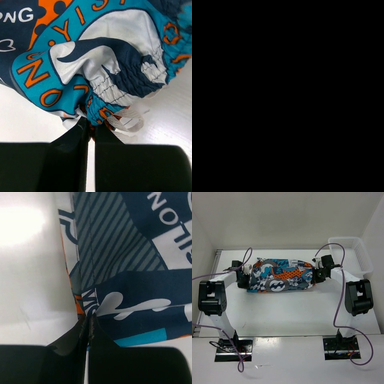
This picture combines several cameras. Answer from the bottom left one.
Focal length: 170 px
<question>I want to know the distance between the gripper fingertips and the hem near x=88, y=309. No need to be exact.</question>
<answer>Looks like 1 centimeter.</answer>
